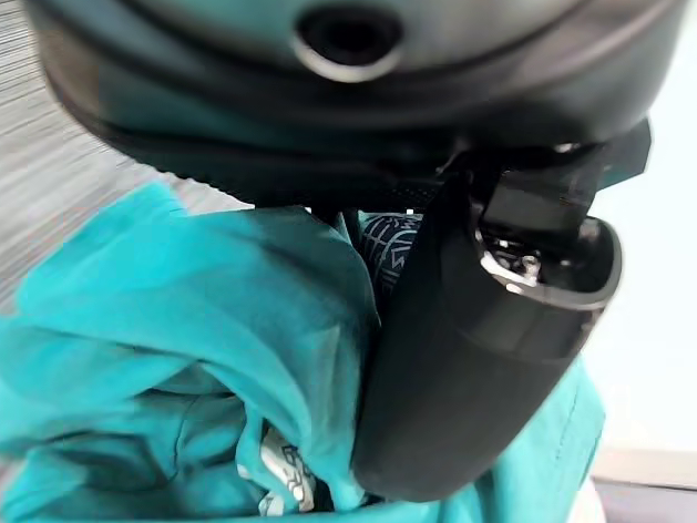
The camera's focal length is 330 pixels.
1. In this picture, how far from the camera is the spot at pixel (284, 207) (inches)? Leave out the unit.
3.4
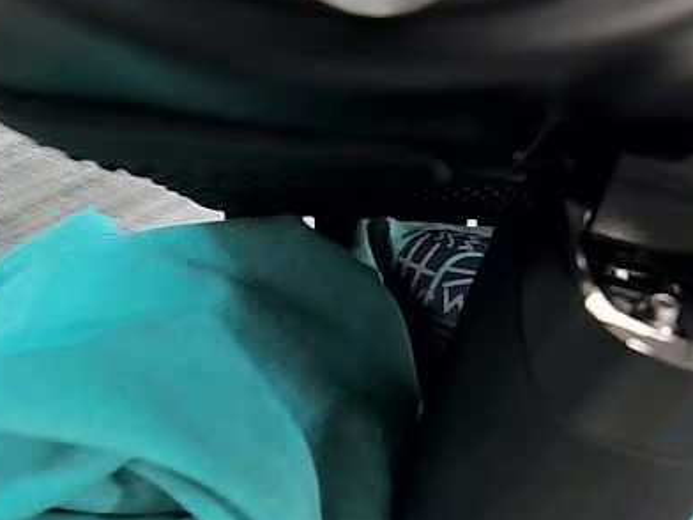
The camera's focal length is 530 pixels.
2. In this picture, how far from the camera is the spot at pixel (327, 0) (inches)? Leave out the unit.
2.0
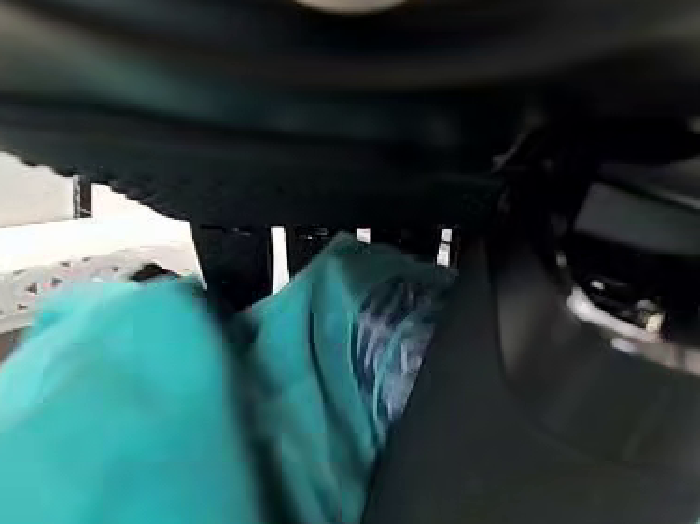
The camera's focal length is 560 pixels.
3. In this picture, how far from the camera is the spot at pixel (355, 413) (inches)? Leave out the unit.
3.3
